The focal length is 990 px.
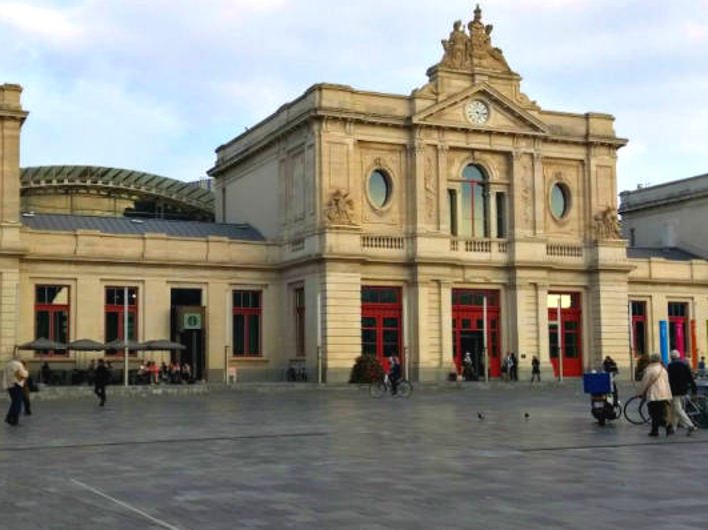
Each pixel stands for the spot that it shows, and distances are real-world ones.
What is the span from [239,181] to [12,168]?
17.3 meters

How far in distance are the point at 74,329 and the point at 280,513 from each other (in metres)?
36.1

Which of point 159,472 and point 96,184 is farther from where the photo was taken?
point 96,184

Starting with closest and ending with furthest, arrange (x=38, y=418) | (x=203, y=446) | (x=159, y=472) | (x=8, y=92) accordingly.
1. (x=159, y=472)
2. (x=203, y=446)
3. (x=38, y=418)
4. (x=8, y=92)

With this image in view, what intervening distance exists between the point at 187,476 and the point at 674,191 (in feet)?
198

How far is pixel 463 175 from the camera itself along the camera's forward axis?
2006 inches

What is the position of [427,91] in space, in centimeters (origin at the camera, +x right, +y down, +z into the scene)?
(367, -877, 5018)

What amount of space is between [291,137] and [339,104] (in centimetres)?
372

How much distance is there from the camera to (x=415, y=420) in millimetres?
25012

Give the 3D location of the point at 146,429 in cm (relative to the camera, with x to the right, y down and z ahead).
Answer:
(-462, 365, 2166)

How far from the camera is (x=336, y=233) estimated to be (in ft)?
153

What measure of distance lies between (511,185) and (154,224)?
18700 mm

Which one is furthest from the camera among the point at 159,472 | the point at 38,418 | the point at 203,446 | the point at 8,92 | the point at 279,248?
the point at 279,248

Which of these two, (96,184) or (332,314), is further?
(96,184)

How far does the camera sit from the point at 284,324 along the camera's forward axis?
163ft

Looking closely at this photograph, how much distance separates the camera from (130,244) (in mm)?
46236

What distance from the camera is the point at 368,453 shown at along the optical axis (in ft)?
55.7

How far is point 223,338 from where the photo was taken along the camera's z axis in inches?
1877

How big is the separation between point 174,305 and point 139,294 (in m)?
1.79

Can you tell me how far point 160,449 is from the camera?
57.0 ft

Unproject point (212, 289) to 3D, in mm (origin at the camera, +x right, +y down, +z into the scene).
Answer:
(-6940, 1208, 48082)

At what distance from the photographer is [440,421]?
24.5m

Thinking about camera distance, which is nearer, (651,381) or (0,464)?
(0,464)
